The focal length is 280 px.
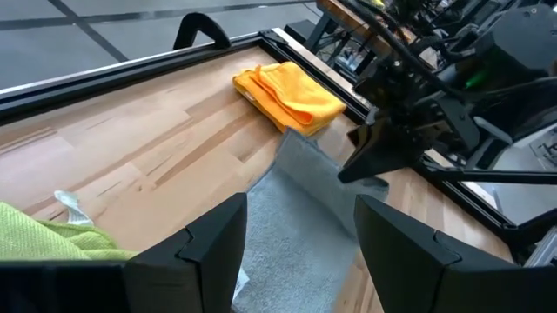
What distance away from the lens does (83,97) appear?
32.9 centimetres

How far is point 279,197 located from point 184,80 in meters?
0.241

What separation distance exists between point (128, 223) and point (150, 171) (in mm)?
67

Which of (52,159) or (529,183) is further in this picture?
(529,183)

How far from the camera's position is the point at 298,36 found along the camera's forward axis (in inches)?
79.99

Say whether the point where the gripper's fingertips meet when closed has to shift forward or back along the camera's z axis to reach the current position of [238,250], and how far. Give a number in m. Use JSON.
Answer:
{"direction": "back", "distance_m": 0.019}

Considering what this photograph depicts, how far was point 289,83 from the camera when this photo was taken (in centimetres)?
52.3

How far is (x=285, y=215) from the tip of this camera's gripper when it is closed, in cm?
26.2

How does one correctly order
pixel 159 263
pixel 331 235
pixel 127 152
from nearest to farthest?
1. pixel 159 263
2. pixel 127 152
3. pixel 331 235

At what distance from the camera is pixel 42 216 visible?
23.3cm

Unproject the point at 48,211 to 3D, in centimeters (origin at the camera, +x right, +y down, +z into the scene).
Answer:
(-19.8, 4.5, 23.8)

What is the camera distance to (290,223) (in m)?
0.361

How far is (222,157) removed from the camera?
0.377 metres

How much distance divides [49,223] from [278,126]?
31.8 centimetres

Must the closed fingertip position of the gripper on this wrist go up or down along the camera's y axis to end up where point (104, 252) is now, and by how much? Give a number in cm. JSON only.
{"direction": "down", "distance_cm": 5.5}

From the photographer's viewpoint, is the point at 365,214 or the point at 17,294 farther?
the point at 365,214

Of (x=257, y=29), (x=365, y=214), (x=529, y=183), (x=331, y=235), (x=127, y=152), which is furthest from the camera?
(x=257, y=29)

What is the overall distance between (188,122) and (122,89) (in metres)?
0.092

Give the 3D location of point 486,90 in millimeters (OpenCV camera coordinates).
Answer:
(183, -61, 248)

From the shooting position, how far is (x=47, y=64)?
1.412 m

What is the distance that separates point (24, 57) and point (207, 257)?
6.180 ft

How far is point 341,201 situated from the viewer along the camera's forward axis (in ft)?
1.267

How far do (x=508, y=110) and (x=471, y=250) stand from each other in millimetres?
299

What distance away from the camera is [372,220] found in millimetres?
88

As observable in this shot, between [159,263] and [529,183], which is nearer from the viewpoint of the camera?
[159,263]

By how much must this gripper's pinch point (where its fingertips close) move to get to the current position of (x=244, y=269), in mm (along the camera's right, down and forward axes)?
(-48, 94, 181)

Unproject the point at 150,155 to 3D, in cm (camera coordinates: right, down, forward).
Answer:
(-15.1, -0.5, 32.5)
